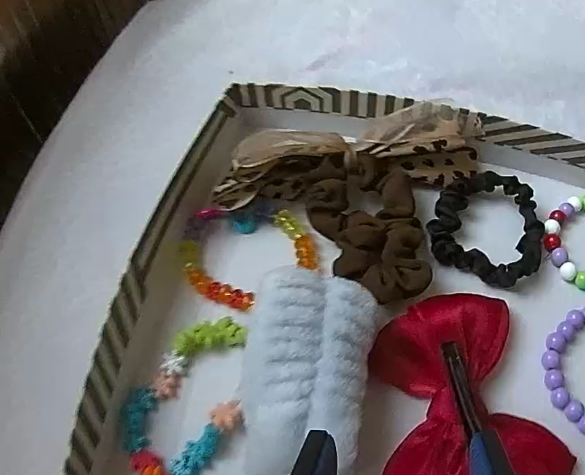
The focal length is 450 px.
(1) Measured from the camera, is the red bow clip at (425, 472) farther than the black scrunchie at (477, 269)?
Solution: No
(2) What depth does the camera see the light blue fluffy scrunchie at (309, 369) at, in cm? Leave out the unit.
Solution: 15.4
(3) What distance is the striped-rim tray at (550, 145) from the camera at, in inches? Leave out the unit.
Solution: 8.6
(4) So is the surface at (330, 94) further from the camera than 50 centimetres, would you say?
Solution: No
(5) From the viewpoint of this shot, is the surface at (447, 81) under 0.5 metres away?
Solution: Yes
